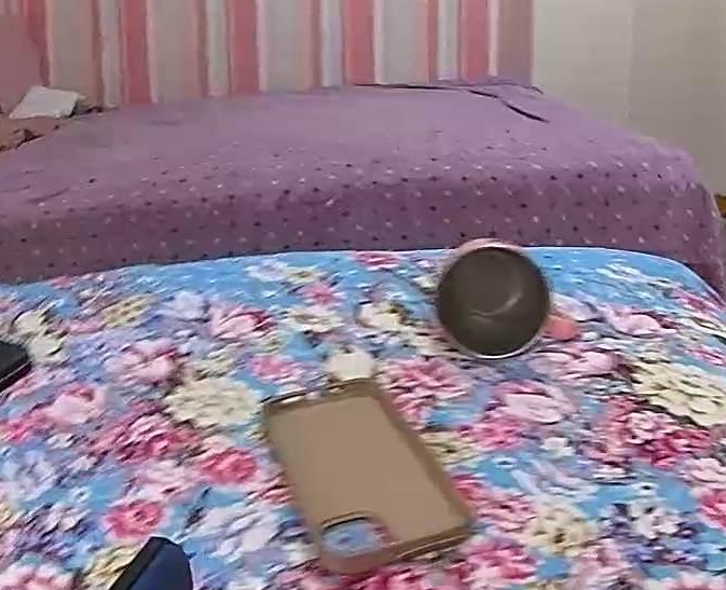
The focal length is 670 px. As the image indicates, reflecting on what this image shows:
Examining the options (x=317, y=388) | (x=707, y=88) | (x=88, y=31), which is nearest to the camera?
(x=317, y=388)

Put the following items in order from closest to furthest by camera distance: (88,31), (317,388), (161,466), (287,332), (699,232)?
(161,466) → (317,388) → (287,332) → (699,232) → (88,31)

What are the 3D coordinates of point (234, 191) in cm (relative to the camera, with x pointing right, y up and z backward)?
(-22.0, 17.7, -111.6)

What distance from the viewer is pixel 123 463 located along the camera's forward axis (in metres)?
0.355

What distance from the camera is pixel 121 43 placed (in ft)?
9.276

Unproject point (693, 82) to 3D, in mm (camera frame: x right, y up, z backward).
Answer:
(1279, 882, -2339)

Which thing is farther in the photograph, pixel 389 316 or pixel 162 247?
pixel 162 247

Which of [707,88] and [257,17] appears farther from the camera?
[257,17]

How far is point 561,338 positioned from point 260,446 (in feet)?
0.733

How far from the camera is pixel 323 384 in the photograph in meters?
0.422

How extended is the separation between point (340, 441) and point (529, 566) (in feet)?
0.438

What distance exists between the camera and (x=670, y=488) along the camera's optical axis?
0.293m

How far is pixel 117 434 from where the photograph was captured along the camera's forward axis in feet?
1.253

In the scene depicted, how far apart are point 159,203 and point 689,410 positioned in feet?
3.122

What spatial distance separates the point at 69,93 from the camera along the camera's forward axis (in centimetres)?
273.4

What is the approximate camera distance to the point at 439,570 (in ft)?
0.875

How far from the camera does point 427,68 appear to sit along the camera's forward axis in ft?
9.574

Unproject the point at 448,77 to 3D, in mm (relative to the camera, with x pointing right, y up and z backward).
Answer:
(366, 1001, -2929)

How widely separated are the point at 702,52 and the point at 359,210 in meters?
1.965

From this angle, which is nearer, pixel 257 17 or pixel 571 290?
pixel 571 290

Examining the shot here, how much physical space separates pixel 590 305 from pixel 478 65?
266.6cm

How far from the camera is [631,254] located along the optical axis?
1.913 feet

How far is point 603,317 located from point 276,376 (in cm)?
24.0
